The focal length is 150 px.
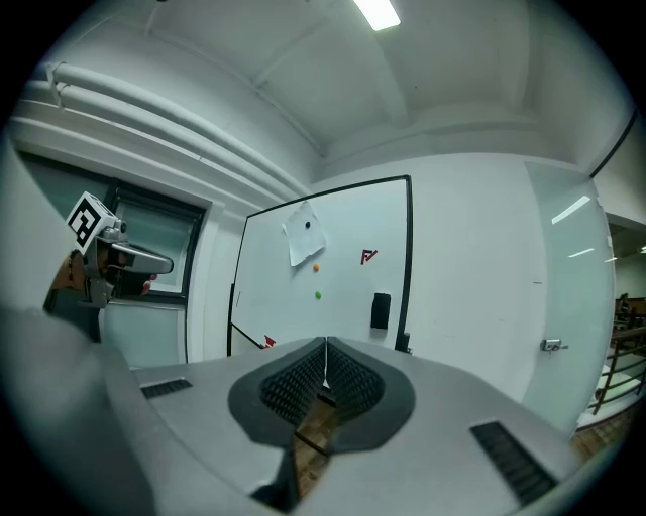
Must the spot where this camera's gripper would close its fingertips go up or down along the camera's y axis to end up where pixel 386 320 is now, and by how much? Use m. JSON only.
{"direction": "down", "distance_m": 0.139}

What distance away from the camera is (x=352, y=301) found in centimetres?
55.0

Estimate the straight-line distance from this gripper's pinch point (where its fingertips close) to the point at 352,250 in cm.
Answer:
50.5

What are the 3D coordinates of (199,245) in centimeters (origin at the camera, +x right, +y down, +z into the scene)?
(-109.8, -12.7, 110.9)

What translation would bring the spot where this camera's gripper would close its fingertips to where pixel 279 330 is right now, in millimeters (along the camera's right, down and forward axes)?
(-234, 315, 634)

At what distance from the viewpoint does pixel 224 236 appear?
122.5 cm

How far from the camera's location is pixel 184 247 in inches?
46.10

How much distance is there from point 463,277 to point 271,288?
1272mm

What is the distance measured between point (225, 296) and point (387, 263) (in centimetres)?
136.8

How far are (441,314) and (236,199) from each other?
197.6 cm

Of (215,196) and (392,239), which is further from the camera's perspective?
(215,196)

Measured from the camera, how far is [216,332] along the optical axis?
1134 mm

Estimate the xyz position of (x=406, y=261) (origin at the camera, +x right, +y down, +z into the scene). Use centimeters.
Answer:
(26.8, 0.5, 47.0)

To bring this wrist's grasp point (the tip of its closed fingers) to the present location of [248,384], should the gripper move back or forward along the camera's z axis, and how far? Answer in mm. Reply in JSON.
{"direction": "back", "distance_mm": 59}

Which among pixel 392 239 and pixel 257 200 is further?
pixel 257 200

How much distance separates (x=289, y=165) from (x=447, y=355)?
95.78 inches

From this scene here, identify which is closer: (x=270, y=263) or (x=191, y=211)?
(x=270, y=263)

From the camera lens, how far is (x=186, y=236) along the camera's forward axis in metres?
1.180

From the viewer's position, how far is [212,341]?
43.23 inches

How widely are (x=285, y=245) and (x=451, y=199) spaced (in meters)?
1.311

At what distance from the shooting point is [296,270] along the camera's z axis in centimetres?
74.5

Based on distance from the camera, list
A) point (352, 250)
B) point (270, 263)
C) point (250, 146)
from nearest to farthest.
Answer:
point (352, 250) → point (270, 263) → point (250, 146)

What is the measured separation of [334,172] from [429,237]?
5.004 ft

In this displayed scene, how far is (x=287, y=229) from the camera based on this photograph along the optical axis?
2.741 ft

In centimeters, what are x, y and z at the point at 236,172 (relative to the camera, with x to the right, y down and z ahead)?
(-71.1, -70.3, 103.0)

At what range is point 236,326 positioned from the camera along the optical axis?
1.005 metres

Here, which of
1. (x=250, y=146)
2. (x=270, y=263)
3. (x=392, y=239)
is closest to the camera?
(x=392, y=239)
